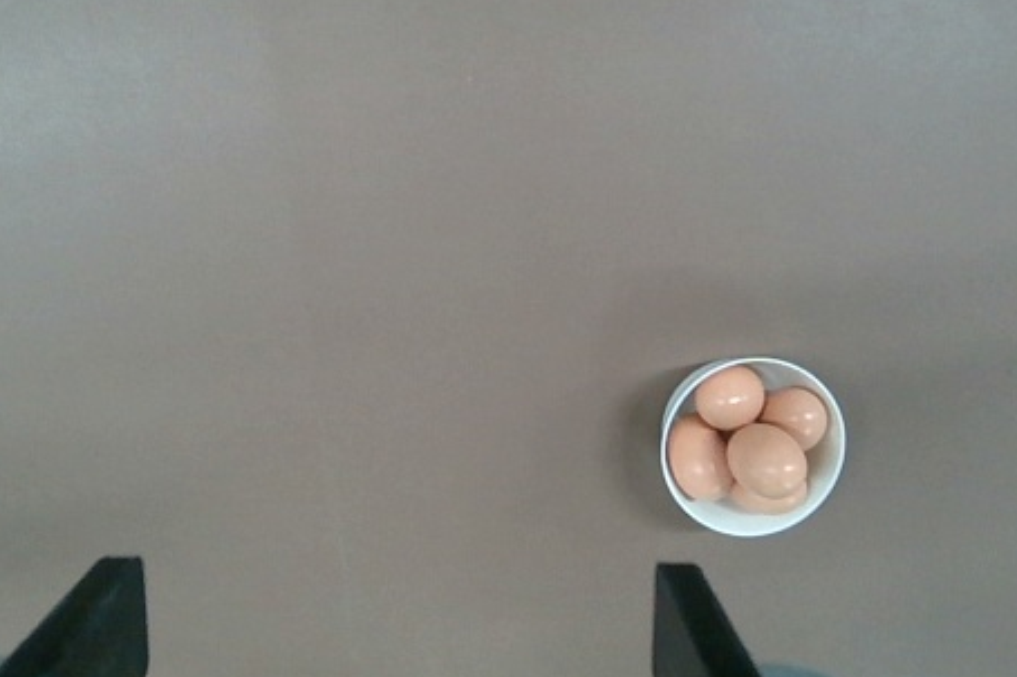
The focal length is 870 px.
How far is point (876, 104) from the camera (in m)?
0.567
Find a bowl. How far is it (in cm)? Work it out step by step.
Location: (720, 514)
Endpoints: (753, 357), (753, 536)
Size in the image = 536 − 357 = 179 px
Actual size ≈ 11.7 cm
Distance from the camera = focal length × actual size / size in the image = 870 × 11.7 / 179 = 56.9 cm
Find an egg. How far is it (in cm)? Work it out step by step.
Location: (731, 395)
Endpoints: (695, 397), (762, 397)
Size in the image = 762 − 695 = 67 px
Actual size ≈ 4.3 cm
Distance from the camera = focal length × actual size / size in the image = 870 × 4.3 / 67 = 55.8 cm
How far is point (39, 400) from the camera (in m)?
0.585
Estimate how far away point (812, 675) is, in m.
0.619
